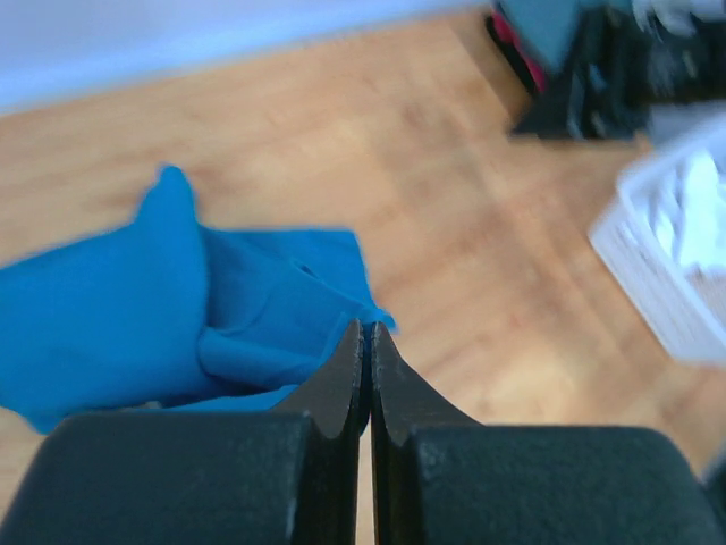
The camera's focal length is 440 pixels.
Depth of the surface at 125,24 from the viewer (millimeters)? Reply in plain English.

Seen from the camera, the surface at 125,24 lies at a depth of 451 millimeters.

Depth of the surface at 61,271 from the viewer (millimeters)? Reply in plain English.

Seen from the camera, the surface at 61,271 lies at a depth of 359 millimeters.

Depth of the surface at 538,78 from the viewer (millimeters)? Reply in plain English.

Seen from the camera, the surface at 538,78 lies at a depth of 627 millimeters.

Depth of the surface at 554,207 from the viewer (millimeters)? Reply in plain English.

Seen from the camera, the surface at 554,207 lies at a depth of 592 millimeters.

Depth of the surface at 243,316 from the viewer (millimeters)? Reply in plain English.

Seen from the camera, the surface at 243,316 lies at a depth of 395 millimeters.

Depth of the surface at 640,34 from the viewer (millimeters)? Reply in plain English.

Seen from the camera, the surface at 640,34 lies at a depth of 323 millimeters.

